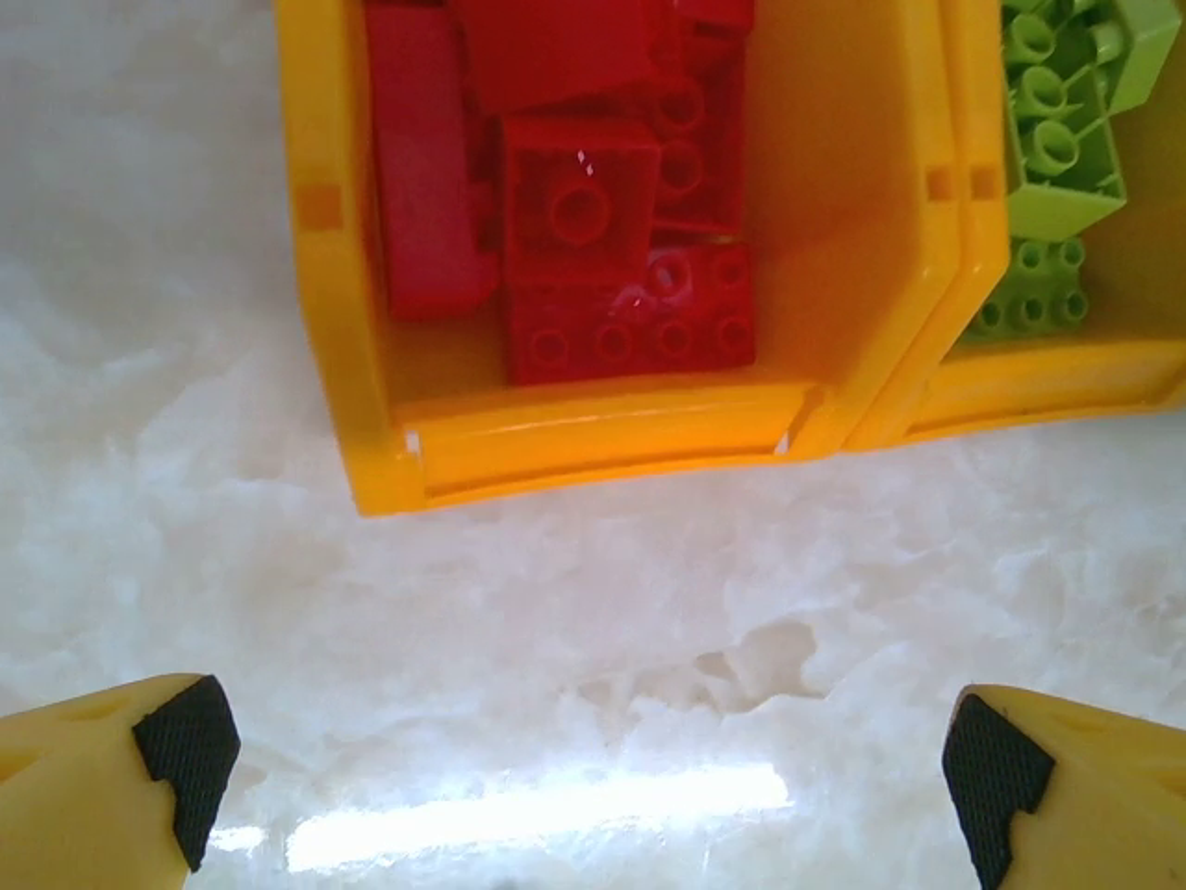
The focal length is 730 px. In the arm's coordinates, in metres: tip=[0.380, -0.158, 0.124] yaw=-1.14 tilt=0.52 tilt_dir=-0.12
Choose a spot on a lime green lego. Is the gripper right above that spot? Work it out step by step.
Lime green lego: pixel (1040, 301)
Going straight down, the gripper lands at: (471, 568)
Error right in the image ≈ 0.169 m
Error up in the image ≈ 0.078 m
Image right, in the arm's axes = (cos(yaw), sin(yaw)) = (cos(-1.14), sin(-1.14)) = (0.418, -0.909)
Image up, in the arm's axes = (-sin(yaw), cos(yaw)) = (0.909, 0.418)
Move = error right × image right + error up × image up = 0.169 × (0.418, -0.909) + 0.078 × (0.909, 0.418) = (0.142, -0.121) m
Target = tip + move = (0.380, -0.158) + (0.142, -0.121) = (0.522, -0.279) m
Length of the move = √(0.142² + (-0.121)²) = 0.187 m
Lined up (within 0.02 m)? 0.187 ≥ 0.02, so no
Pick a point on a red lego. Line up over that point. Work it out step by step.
Red lego: pixel (686, 316)
Going straight down, the gripper lands at: (471, 568)
Error right in the image ≈ 0.052 m
Error up in the image ≈ 0.067 m
Image right, in the arm's axes = (cos(yaw), sin(yaw)) = (cos(-1.14), sin(-1.14)) = (0.418, -0.909)
Image up, in the arm's axes = (-sin(yaw), cos(yaw)) = (0.909, 0.418)
Move = error right × image right + error up × image up = 0.052 × (0.418, -0.909) + 0.067 × (0.909, 0.418) = (0.083, -0.019) m
Target = tip + move = (0.380, -0.158) + (0.083, -0.019) = (0.463, -0.177) m
Length of the move = √(0.083² + (-0.019)²) = 0.085 m
Already lined up (within 0.02 m)? 0.085 ≥ 0.02, so no
